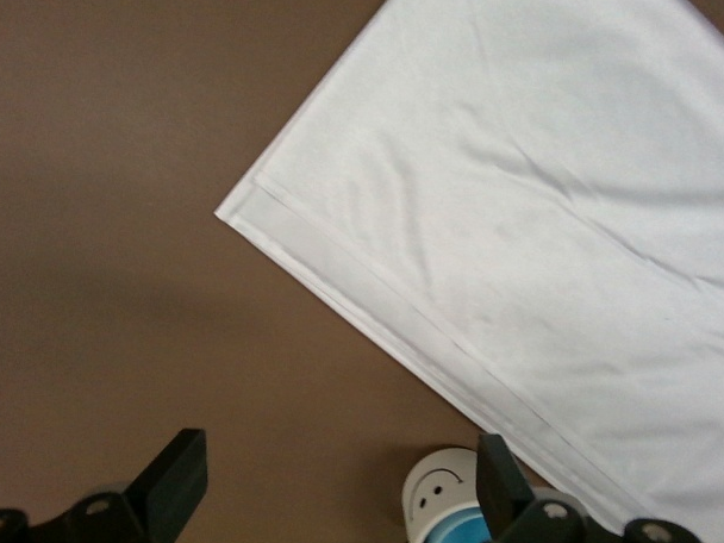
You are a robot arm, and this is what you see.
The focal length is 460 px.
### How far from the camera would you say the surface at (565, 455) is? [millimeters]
385 mm

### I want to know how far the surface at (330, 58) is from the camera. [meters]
0.354 m

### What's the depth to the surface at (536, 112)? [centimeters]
35.9 cm

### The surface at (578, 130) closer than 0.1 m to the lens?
no

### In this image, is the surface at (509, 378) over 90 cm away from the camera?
no

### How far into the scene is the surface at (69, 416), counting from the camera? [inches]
14.8 in

